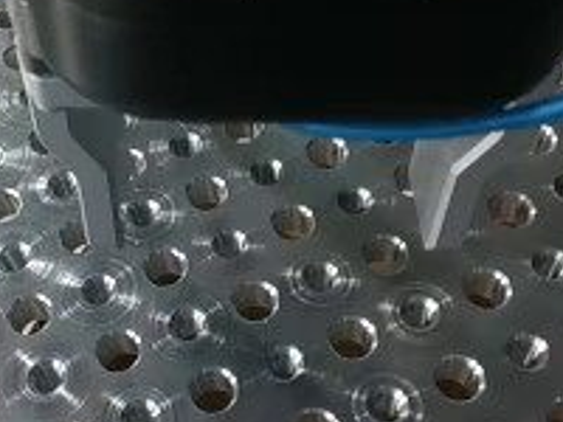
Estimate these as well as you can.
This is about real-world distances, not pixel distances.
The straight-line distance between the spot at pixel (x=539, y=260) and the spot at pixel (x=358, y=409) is 5.0 centimeters.
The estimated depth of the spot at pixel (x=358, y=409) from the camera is 15.8 centimeters.
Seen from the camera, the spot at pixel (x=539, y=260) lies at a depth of 17.7 centimeters.
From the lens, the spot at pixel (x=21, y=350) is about 16.4 centimeters away.
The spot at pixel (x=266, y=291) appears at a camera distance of 17.2 centimeters.
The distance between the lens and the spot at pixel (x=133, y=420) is 15.8 centimeters.
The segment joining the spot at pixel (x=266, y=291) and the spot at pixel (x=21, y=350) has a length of 4.9 centimeters.
